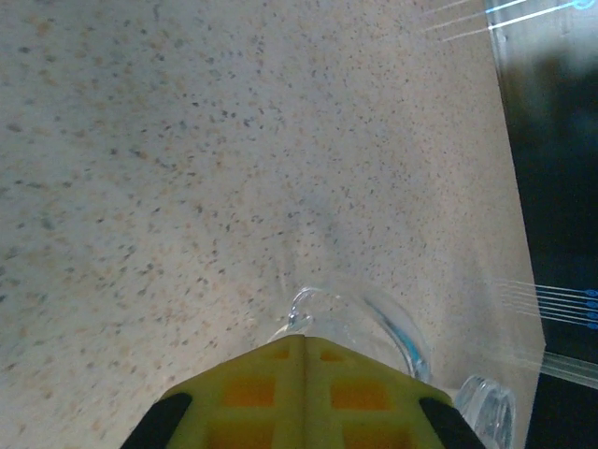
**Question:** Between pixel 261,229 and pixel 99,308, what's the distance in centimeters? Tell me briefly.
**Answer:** Around 8cm, point to point.

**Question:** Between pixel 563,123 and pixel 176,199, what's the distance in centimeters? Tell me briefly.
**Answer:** Around 49cm, point to point.

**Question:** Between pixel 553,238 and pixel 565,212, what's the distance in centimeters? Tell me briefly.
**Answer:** Around 7cm, point to point.

